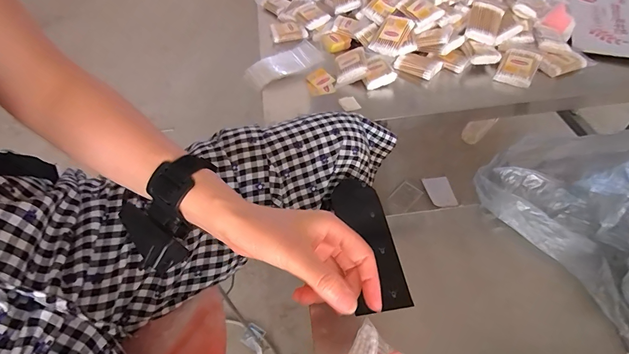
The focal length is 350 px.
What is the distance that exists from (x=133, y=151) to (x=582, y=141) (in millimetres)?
552

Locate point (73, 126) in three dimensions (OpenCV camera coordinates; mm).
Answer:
(-207, -43, 297)

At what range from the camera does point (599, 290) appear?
344mm

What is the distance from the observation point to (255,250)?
26.7 cm

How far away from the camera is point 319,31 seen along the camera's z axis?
718mm

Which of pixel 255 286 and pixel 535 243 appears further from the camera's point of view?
pixel 255 286

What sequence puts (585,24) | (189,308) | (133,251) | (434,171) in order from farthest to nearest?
(434,171), (585,24), (189,308), (133,251)

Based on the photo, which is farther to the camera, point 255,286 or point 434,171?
point 434,171

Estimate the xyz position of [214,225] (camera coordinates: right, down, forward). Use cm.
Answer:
(-8.2, 4.0, 28.6)

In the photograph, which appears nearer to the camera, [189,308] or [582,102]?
[189,308]

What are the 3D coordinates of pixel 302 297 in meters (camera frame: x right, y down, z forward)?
(-0.010, 0.099, 0.284)

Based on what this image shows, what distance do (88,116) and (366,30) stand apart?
525 mm

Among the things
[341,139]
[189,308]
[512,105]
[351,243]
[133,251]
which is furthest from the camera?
[512,105]

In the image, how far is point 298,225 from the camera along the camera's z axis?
0.905 feet

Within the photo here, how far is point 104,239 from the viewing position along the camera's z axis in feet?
1.149

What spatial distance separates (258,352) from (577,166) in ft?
2.340

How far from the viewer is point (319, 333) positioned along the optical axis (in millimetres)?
343

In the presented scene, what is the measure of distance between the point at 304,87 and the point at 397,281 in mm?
391

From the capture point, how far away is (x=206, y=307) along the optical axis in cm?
40.3

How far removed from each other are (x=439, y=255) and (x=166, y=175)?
30.9 centimetres

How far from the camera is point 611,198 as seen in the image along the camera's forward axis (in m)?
0.345

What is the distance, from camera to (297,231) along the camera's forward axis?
0.891 feet

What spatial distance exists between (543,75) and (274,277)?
705 mm
